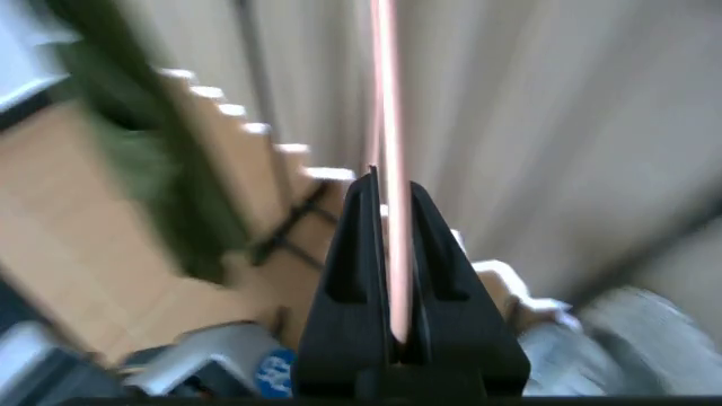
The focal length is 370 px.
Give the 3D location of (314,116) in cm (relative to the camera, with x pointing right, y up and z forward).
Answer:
(-14.6, 26.6, 113.9)

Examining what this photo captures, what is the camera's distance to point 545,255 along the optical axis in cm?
96.8

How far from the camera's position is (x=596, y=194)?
75.1 cm

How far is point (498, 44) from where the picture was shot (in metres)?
0.66

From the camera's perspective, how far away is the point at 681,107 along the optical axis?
1.818 feet

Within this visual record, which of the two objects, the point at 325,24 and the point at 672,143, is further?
the point at 325,24

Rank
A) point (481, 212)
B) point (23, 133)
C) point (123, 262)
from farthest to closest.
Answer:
point (23, 133), point (123, 262), point (481, 212)

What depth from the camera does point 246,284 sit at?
1154 millimetres

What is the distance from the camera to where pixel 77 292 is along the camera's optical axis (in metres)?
1.15

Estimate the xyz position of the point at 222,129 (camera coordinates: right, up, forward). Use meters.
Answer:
(-0.576, 0.303, 1.514)

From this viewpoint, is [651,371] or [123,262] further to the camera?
[123,262]

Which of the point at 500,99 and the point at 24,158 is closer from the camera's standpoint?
the point at 500,99

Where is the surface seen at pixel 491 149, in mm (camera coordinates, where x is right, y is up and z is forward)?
(304, 122, 848)

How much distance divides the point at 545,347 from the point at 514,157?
1.287 feet

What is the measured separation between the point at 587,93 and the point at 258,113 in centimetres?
113.1

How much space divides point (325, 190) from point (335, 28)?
60.2cm

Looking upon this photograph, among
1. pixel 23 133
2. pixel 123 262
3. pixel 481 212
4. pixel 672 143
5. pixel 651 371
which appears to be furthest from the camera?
pixel 23 133

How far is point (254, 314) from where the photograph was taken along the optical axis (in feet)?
3.62

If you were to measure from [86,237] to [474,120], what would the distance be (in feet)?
4.36

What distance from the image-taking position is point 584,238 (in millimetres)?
820

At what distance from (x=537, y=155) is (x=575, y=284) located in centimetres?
45.9

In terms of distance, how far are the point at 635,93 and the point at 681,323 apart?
0.42 metres

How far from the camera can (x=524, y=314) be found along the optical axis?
1.08m
